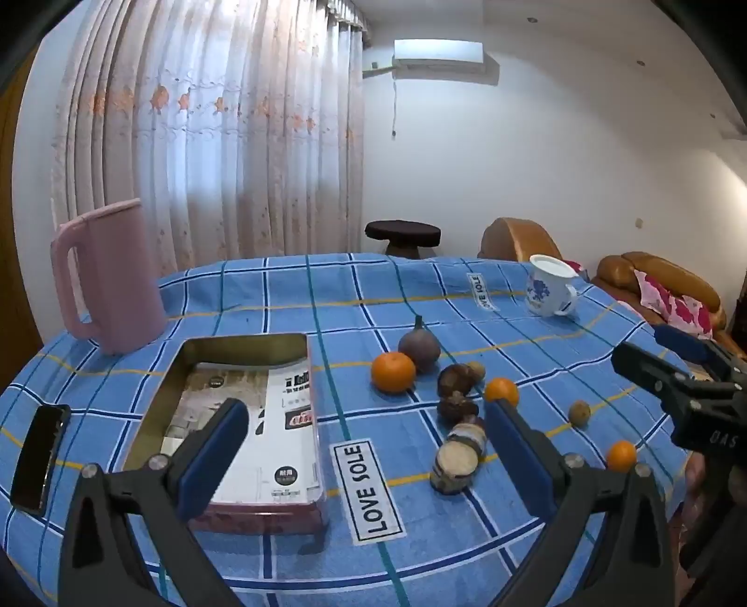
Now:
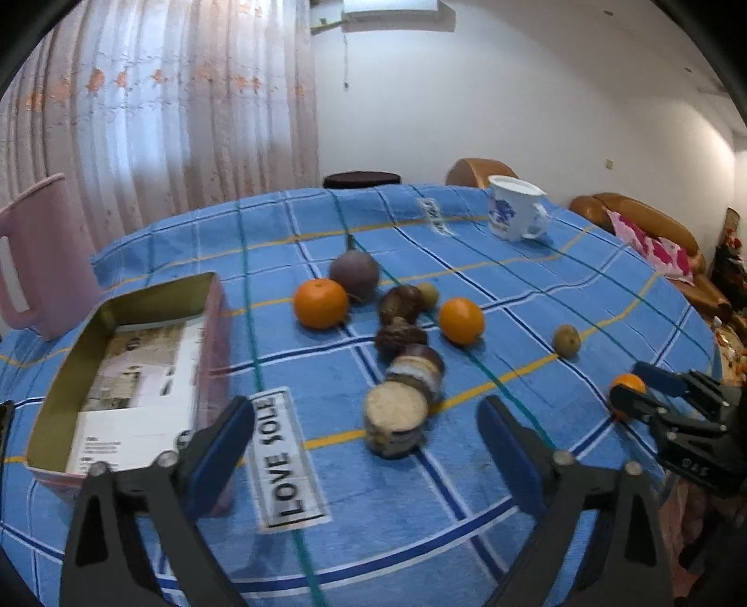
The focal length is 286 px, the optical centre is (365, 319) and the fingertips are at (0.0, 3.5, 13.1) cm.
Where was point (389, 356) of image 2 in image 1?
[449, 420]
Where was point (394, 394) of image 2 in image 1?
[456, 450]
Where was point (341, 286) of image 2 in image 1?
[411, 360]
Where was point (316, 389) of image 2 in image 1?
[392, 441]
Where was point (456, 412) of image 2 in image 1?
[493, 464]
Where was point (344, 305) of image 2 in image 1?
[412, 376]
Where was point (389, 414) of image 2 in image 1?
[453, 464]
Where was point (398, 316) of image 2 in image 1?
[456, 390]
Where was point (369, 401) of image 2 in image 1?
[440, 455]
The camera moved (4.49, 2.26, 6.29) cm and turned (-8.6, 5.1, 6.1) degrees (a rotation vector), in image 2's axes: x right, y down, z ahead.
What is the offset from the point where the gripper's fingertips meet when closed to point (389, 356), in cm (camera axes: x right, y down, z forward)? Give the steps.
Same point in image 1: (449, 420)
Lens distortion: too large to triangulate
Estimated depth ≈ 20.0 cm
Right of the camera = (x - centre x) × depth / focal length = (389 - 365) × 20.0 / 286 = 1.7 cm
Down from the camera = (y - centre y) × depth / focal length = (356 - 319) × 20.0 / 286 = 2.6 cm
Offset = (right, down, depth) - fingertips = (1.7, 2.6, 20.0) - (0.0, 3.5, 13.1) = (1.7, -0.9, 6.9) cm
Would closing now pinch that exact spot? no
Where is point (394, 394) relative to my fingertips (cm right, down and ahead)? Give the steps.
Same point in image 1: (456, 450)
Lens distortion: too large to triangulate
Estimated depth ≈ 14.9 cm
Right of the camera = (x - centre x) × depth / focal length = (394 - 365) × 14.9 / 286 = 1.5 cm
Down from the camera = (y - centre y) × depth / focal length = (394 - 319) × 14.9 / 286 = 3.9 cm
Offset = (right, down, depth) - fingertips = (1.5, 3.9, 14.9) - (0.0, 3.5, 13.1) = (1.5, 0.4, 1.8) cm
Would closing now pinch that exact spot? no
